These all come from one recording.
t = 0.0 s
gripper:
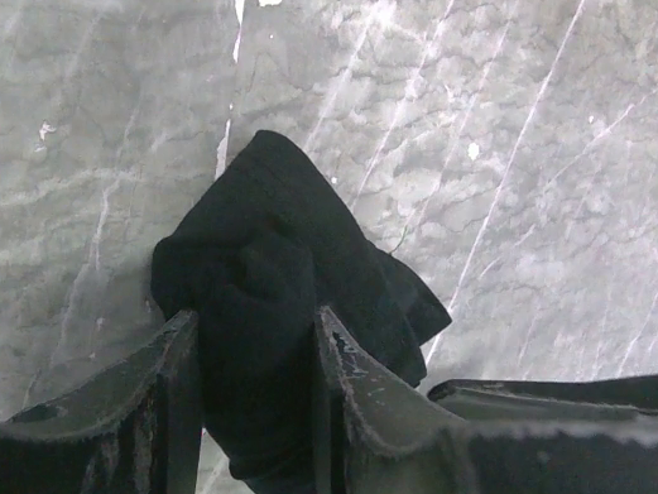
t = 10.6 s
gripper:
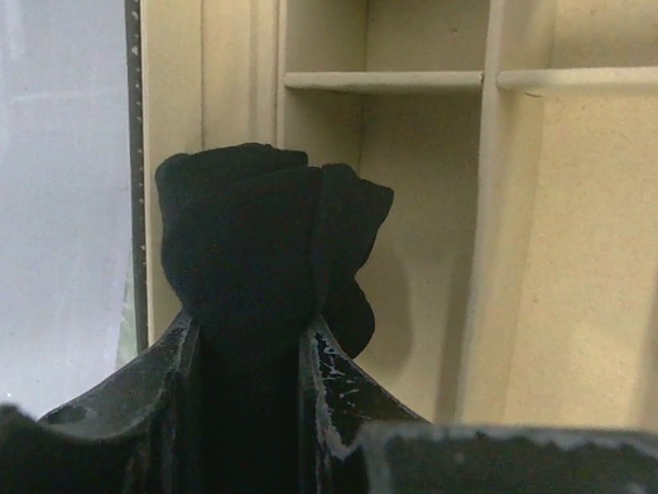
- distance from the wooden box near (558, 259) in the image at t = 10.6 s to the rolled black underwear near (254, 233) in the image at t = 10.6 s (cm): 9.3
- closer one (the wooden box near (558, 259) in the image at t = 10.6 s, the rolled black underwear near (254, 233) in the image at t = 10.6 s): rolled black underwear
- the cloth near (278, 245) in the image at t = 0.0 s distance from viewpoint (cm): 14.6
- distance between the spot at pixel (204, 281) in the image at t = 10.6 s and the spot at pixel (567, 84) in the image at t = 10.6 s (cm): 8.6
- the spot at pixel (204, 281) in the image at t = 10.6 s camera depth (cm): 11.7
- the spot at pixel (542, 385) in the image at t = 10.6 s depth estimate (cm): 17.0
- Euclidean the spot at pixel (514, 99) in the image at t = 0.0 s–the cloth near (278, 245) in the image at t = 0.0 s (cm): 14.7
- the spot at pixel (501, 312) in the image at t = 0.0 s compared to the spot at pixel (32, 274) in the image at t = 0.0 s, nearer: spot at pixel (32, 274) in the image at t = 0.0 s
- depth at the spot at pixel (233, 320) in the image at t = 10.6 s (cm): 11.7
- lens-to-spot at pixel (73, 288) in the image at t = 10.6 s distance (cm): 28.9
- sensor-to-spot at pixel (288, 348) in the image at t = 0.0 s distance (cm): 13.8
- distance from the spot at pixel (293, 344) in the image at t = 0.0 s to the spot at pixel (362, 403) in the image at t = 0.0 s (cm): 6.0
